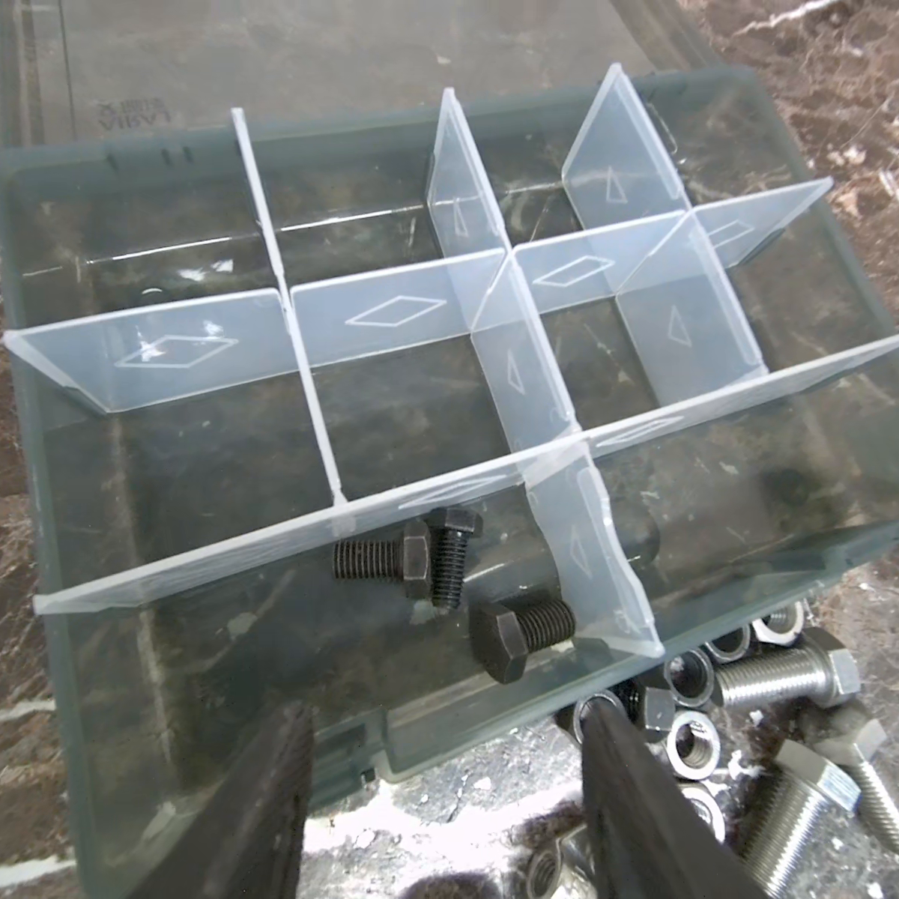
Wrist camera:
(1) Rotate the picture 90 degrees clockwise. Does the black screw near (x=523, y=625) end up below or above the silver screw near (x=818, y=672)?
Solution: Above.
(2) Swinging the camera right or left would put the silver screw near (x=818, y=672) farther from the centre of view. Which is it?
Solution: Left.
